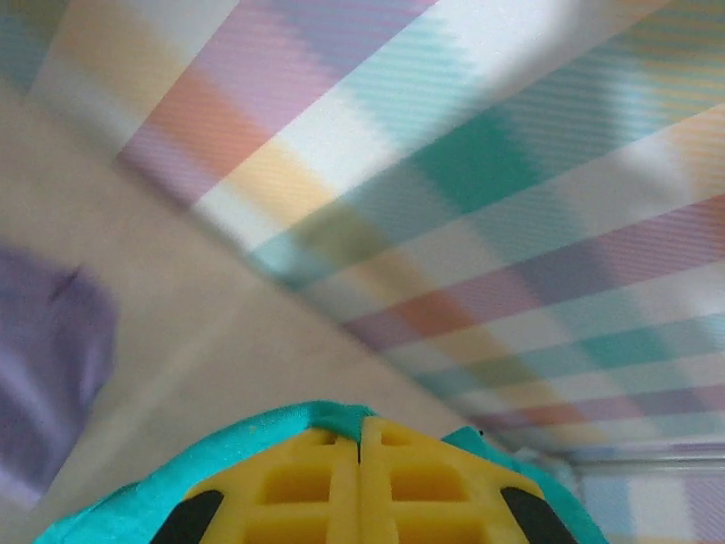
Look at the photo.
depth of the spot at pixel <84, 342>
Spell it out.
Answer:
thirty-six centimetres
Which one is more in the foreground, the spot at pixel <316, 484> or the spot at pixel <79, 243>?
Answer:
the spot at pixel <316, 484>
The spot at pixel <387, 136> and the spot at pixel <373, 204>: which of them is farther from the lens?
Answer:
the spot at pixel <373, 204>
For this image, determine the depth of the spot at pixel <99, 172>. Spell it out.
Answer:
forty-five centimetres
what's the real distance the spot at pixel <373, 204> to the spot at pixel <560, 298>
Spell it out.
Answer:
twenty-four centimetres
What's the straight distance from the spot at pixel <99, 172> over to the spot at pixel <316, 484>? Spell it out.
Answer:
forty-eight centimetres
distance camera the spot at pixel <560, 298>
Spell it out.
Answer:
fifty-one centimetres
